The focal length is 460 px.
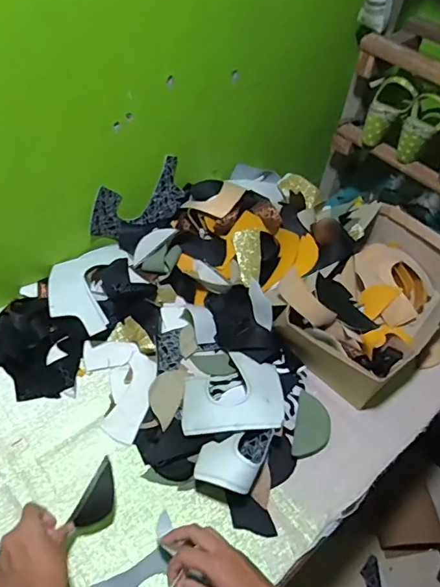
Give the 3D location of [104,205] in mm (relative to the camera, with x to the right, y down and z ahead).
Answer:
(-207, -157, 821)

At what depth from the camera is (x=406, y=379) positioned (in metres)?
0.80

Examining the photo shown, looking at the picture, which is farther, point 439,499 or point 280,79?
point 439,499

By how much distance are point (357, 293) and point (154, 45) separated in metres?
0.52

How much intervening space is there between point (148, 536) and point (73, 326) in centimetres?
33.7

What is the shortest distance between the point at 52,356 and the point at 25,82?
1.335 ft

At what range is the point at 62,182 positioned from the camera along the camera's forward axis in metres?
0.77

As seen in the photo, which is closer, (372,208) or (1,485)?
(1,485)

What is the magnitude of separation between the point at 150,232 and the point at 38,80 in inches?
12.81

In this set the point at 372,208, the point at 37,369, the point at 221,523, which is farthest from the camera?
the point at 372,208

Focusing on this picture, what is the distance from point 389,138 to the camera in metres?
1.05

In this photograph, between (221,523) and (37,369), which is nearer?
(221,523)

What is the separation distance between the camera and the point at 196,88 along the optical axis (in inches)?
31.92

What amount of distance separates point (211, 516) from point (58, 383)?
0.30 m

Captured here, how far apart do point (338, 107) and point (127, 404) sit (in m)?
0.84

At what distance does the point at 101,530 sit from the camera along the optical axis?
2.019 feet

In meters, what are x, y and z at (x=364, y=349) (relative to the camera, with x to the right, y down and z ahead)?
(0.223, 0.086, 0.726)

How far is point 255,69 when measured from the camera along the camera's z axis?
0.86m

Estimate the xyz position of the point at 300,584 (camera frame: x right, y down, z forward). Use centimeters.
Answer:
(20.6, 74.8, 122.4)

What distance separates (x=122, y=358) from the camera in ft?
2.51

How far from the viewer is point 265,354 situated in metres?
0.77

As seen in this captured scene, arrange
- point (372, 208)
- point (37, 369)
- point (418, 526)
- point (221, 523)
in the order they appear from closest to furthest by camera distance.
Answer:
point (221, 523) → point (37, 369) → point (372, 208) → point (418, 526)

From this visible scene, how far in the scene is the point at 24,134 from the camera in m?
0.68
